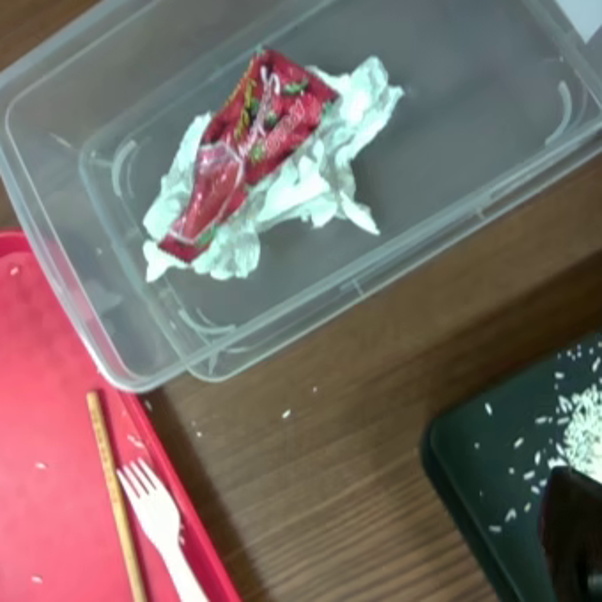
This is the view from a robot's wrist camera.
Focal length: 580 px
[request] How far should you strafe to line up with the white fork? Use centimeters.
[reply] My estimate is 7.2 cm left.
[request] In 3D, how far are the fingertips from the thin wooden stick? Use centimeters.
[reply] 30.2 cm from the fingertips.
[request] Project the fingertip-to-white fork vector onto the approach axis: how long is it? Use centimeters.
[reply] 19.6 cm.
